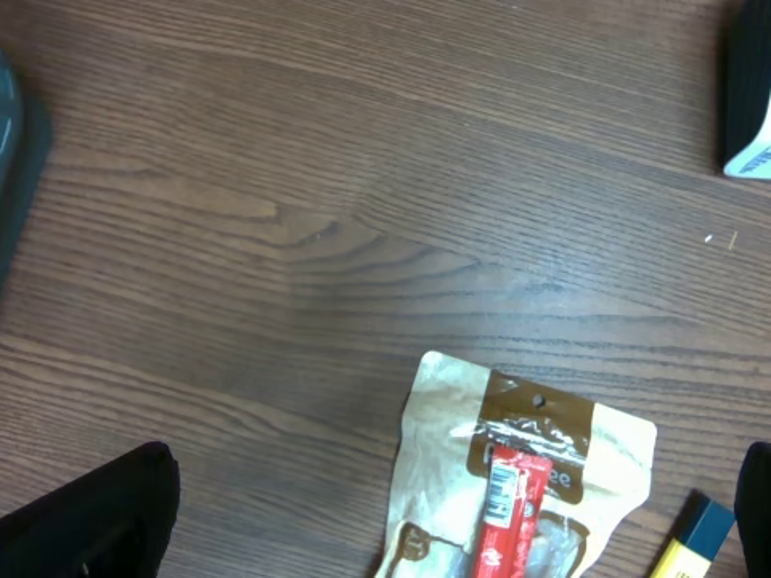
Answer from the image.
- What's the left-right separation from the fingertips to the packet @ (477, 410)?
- right 18 mm
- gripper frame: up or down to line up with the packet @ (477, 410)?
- down
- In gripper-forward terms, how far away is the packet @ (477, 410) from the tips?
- 188 mm
